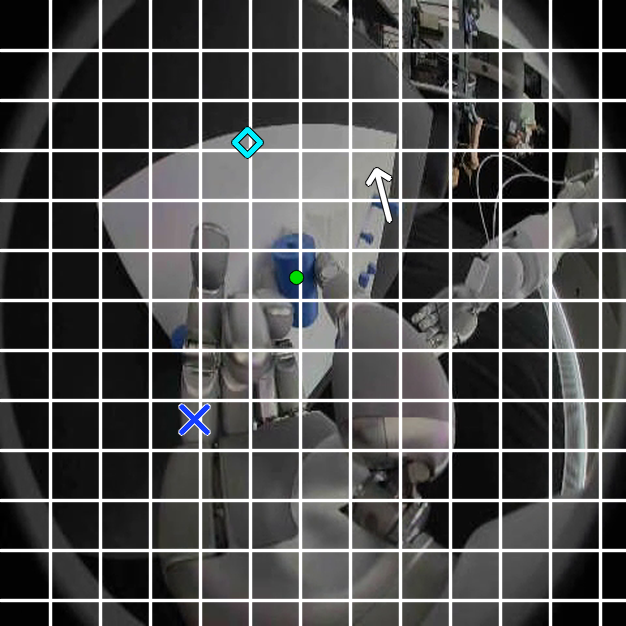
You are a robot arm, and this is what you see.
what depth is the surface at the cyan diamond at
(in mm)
87
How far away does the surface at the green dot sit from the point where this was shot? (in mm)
128
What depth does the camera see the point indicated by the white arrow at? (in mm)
217
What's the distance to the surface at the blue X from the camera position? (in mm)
68
